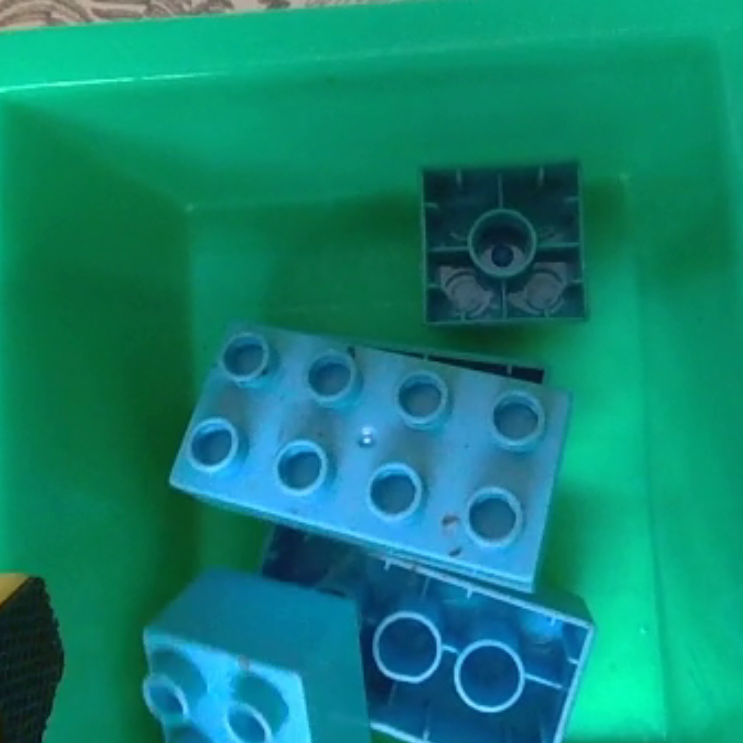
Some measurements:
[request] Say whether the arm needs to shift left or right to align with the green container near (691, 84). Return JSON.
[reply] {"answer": "right"}
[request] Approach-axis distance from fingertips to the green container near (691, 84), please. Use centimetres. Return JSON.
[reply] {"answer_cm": 5.6}
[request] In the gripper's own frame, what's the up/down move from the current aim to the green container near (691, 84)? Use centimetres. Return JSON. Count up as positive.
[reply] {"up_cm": 4.5}
